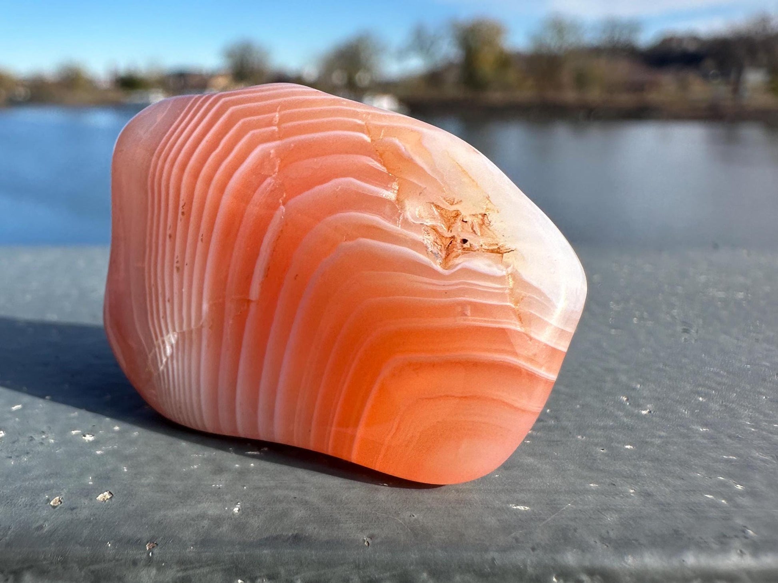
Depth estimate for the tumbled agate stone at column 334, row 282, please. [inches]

3.2 inches

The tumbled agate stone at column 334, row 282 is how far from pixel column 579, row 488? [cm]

3.4 centimetres

